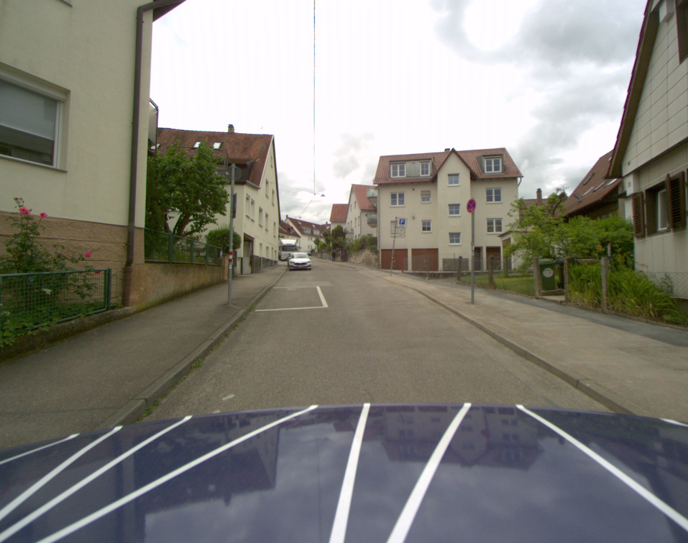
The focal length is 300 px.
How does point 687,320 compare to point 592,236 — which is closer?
point 687,320

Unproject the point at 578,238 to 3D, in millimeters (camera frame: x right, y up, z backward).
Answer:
(8316, 1179, -9789)

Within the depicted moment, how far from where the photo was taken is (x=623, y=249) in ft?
35.2

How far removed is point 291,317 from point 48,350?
4.21 meters

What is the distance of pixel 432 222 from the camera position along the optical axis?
87.6 feet

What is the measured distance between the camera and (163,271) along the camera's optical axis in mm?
7673

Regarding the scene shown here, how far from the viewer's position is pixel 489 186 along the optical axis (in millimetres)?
25438

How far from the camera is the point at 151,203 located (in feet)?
24.0

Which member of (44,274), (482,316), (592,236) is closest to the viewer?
(44,274)

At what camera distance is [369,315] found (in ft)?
27.4

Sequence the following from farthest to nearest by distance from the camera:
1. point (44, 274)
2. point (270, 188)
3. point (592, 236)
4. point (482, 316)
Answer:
1. point (270, 188)
2. point (592, 236)
3. point (482, 316)
4. point (44, 274)

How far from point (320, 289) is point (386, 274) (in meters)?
11.4

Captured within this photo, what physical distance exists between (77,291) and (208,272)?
18.6ft

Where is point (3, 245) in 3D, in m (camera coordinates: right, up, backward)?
(-5.19, 0.42, -5.03)

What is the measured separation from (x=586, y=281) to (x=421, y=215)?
2110 centimetres

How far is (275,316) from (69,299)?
3.86 m

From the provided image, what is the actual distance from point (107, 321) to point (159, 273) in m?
1.89

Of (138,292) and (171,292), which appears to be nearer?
(138,292)

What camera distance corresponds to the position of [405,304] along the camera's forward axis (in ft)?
34.0

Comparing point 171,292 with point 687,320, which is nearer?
point 687,320

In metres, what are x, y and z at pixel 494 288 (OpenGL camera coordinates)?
(5.51, -0.62, -10.40)

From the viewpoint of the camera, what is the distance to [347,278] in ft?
59.7

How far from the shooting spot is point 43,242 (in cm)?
540
